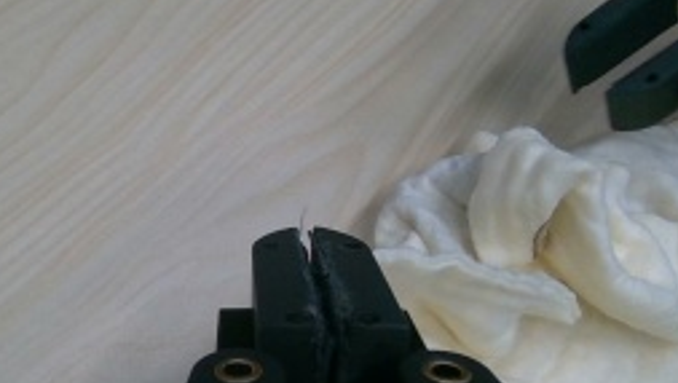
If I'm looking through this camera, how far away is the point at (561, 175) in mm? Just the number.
190
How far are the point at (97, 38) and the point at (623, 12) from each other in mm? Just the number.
200
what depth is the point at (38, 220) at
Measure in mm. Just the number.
190
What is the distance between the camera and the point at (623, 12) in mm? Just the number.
207
